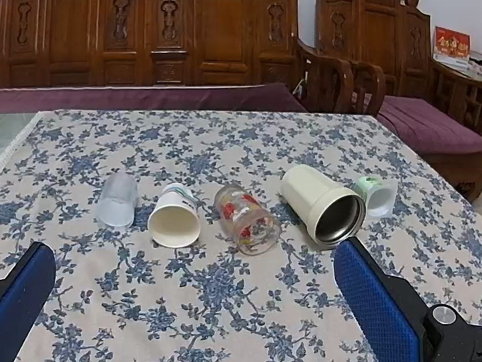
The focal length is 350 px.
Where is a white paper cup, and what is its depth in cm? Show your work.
Pixel: (172, 224)
Edges: (155, 207), (200, 228)
Size in pixels = √((200 − 155)² + (228 − 207)²) = 50 px
Physical size ≈ 6.8 cm
Distance from the camera = focal length × physical size / size in pixels = 350 × 6.8 / 50 = 47.6 cm
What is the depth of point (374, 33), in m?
1.525
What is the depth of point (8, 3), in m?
1.435
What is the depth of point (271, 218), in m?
0.462
